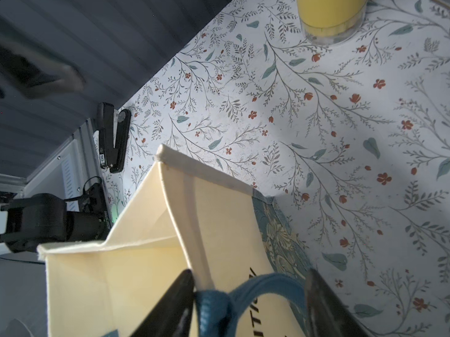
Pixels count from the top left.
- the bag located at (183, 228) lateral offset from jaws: Left: 3.2 cm
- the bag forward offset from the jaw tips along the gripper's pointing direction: 1.0 cm
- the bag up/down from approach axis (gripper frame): Up: 2.0 cm
